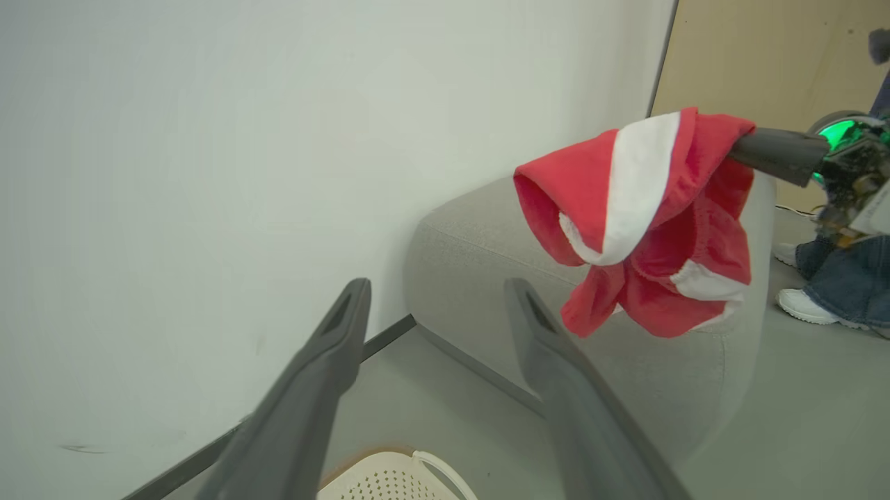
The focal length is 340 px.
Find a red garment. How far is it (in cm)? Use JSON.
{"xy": [631, 198], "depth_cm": 18.9}
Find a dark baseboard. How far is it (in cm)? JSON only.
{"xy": [192, 466], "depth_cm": 54.2}
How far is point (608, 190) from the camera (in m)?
0.196
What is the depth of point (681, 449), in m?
0.434
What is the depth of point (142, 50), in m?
0.336
